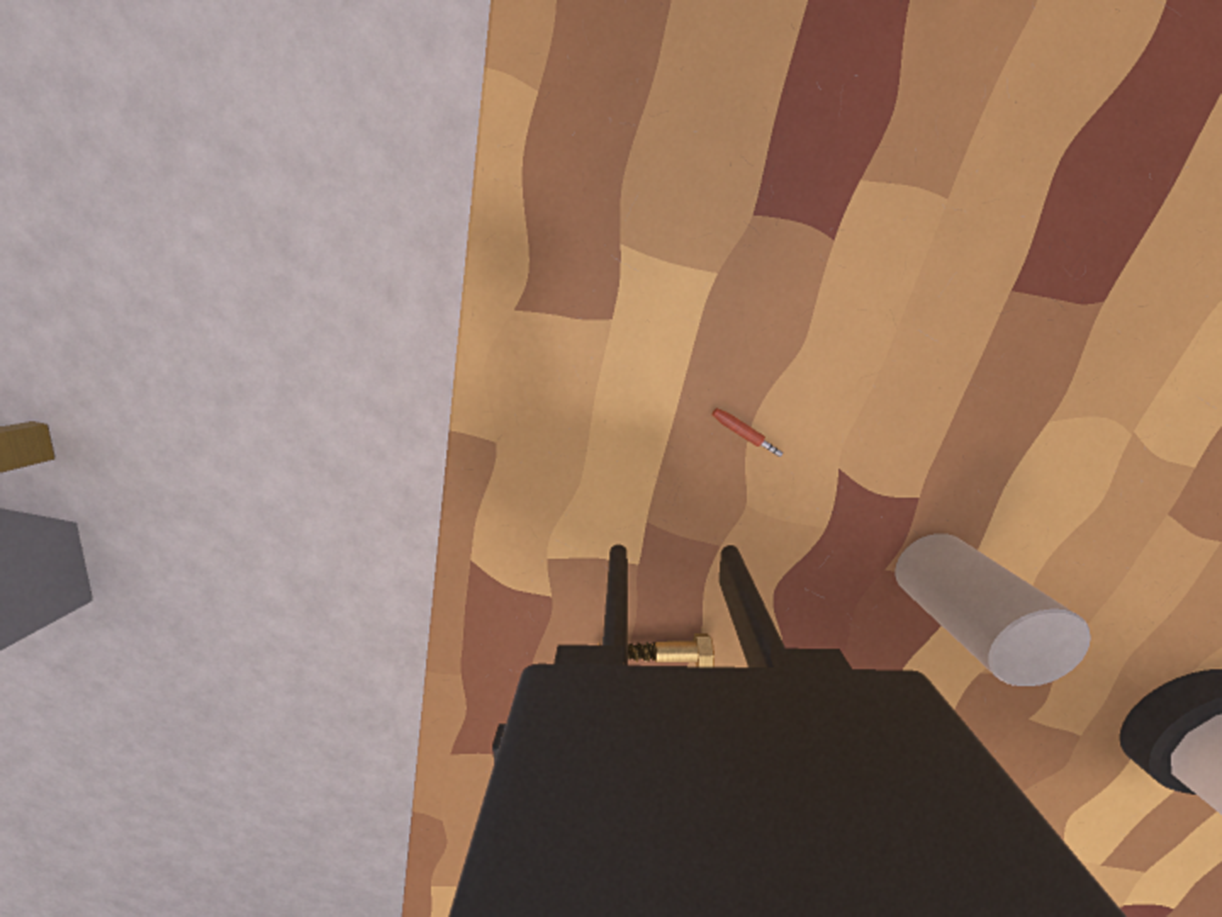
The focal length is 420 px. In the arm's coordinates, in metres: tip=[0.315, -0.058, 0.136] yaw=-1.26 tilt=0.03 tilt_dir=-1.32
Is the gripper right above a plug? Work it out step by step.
Plug: pixel (744, 430)
Where the gripper would land: (655, 487)
Gap right in the picture ≈ 0.045 m
Gap up in the picture ≈ 0.034 m
Picture right, in the arm's axes = (cos(yaw), sin(yaw)) = (cos(-1.26), sin(-1.26)) = (0.306, -0.952)
Picture up, in the arm's axes = (-sin(yaw), cos(yaw)) = (0.952, 0.306)
Move = gap right × picture right + gap up × picture up = 0.045 × (0.306, -0.952) + 0.034 × (0.952, 0.306) = (0.046, -0.032) m
New position = tip + move = (0.315, -0.058) + (0.046, -0.032) = (0.361, -0.090) m
Length of the move = √(0.046² + (-0.032)²) = 0.056 m
Lined up (within 0.02 m)? 0.056 ≥ 0.02, so no
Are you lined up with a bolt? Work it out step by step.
Bolt: pixel (676, 651)
Where the gripper would land: (655, 487)
Gap right in the picture ≈ 0.014 m
Gap up in the picture ≈ -0.101 m
Picture right, in the arm's axes = (cos(yaw), sin(yaw)) = (cos(-1.26), sin(-1.26)) = (0.306, -0.952)
Picture up, in the arm's axes = (-sin(yaw), cos(yaw)) = (0.952, 0.306)
Move = gap right × picture right + gap up × picture up = 0.014 × (0.306, -0.952) + (-0.101) × (0.952, 0.306) = (-0.092, -0.044) m
New position = tip + move = (0.315, -0.058) + (-0.092, -0.044) = (0.223, -0.102) m
Length of the move = √((-0.092)² + (-0.044)²) = 0.102 m
Lined up (within 0.02 m)? 0.102 ≥ 0.02, so no
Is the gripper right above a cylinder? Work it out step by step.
Cylinder: pixel (993, 612)
Where the gripper would land: (655, 487)
Gap right in the picture ≈ 0.148 m
Gap up in the picture ≈ -0.038 m
Picture right, in the arm's axes = (cos(yaw), sin(yaw)) = (cos(-1.26), sin(-1.26)) = (0.306, -0.952)
Picture up, in the arm's axes = (-sin(yaw), cos(yaw)) = (0.952, 0.306)
Move = gap right × picture right + gap up × picture up = 0.148 × (0.306, -0.952) + (-0.038) × (0.952, 0.306) = (0.009, -0.153) m
New position = tip + move = (0.315, -0.058) + (0.009, -0.153) = (0.324, -0.211) m
Length of the move = √(0.009² + (-0.153)²) = 0.153 m
Lined up (within 0.02 m)? 0.153 ≥ 0.02, so no
